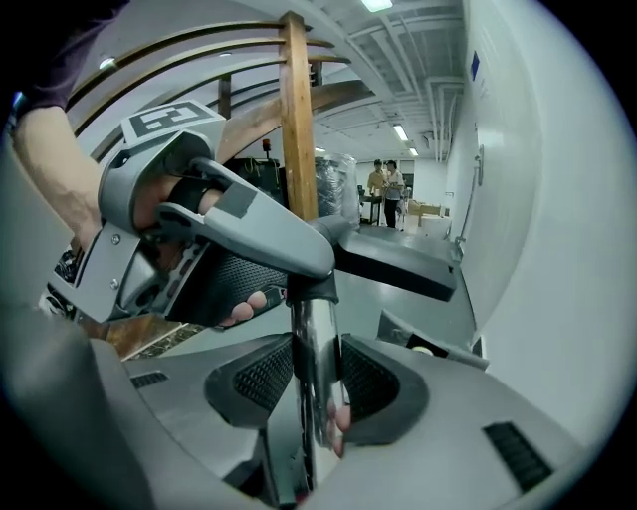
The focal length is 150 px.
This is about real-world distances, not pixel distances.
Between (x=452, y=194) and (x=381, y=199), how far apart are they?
2.157 m

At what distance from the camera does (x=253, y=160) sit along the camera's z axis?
118.0 centimetres

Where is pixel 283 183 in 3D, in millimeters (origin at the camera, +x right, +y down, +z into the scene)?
(-382, -801, 1520)

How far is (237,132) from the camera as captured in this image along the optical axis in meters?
0.676

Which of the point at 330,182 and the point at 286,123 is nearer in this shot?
the point at 286,123

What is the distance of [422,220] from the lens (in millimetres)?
3098

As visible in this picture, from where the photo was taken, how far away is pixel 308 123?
834mm

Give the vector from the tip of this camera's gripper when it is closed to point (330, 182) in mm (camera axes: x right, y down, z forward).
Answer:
(140, -817, 1338)

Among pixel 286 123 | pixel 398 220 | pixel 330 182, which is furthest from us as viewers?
pixel 398 220

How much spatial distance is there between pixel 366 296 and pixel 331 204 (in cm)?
100.3

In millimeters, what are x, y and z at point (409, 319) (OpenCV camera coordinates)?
(563, 383, 798)

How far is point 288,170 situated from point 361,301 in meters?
1.077

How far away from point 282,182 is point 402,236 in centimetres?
213.0

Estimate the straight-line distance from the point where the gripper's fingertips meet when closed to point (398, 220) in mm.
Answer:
3956

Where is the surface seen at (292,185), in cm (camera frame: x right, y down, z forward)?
(-18.8, -51.6, 101.6)

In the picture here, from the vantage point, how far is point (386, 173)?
9.802 ft

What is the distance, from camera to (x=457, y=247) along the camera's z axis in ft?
5.388

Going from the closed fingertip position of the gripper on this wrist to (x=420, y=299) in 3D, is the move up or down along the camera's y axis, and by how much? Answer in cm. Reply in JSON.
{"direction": "down", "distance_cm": 25.4}

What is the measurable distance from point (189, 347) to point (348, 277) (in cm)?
130.2

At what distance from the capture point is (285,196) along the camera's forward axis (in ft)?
5.140

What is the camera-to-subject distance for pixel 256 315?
0.943m

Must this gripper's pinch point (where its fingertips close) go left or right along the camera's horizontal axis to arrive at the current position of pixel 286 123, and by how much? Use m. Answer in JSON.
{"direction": "left", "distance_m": 0.214}

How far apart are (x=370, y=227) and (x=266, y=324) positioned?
278.6 centimetres

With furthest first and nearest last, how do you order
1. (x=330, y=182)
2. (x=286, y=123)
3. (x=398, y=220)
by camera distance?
(x=398, y=220) → (x=330, y=182) → (x=286, y=123)

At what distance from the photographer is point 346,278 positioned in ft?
4.293
